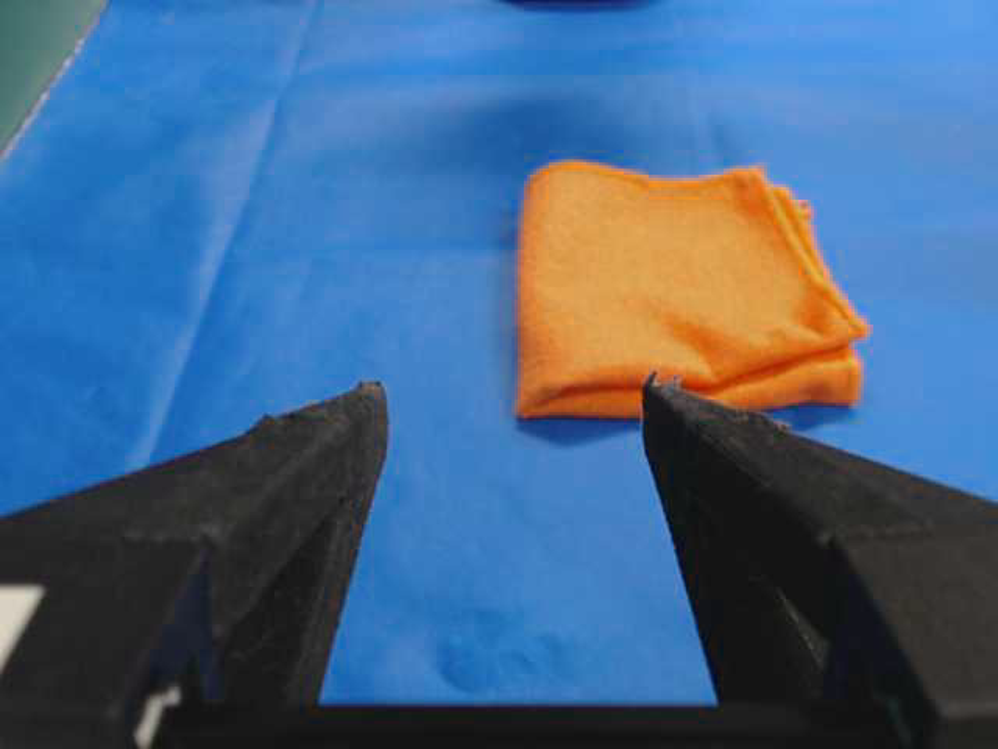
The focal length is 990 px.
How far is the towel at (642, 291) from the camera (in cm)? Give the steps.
Real size ≈ 14.2 cm
Opposite edges: (518, 291), (838, 291)
Apparent size = 838 - 518 = 320 px
Depth = focal length × real size / apparent size = 990 × 14.2 / 320 = 43.9 cm
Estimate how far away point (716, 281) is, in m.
0.461
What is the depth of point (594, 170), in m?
0.516
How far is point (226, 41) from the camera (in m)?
0.716
